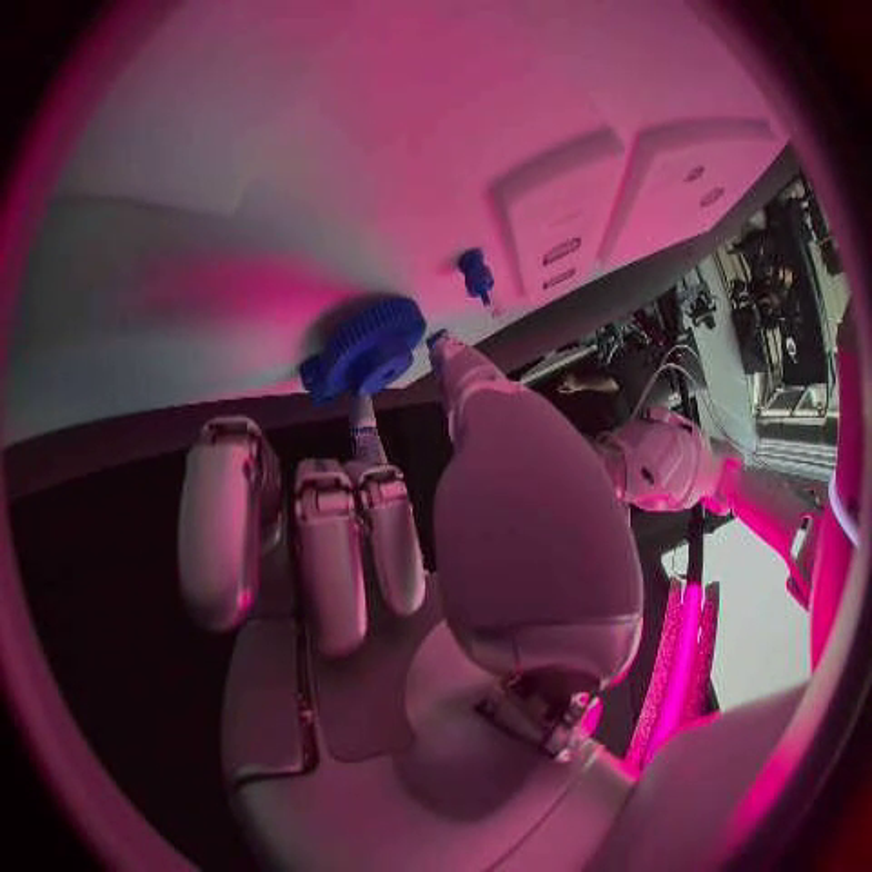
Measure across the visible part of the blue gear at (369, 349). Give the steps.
True size: about 7.6 cm
Edges: (309, 390), (422, 315)
Apparent size = sqrt((422 - 309)^2 + (390 - 315)^2) = 136 px
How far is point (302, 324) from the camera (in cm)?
10.2
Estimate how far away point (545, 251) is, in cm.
10.7
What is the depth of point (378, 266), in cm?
9.1
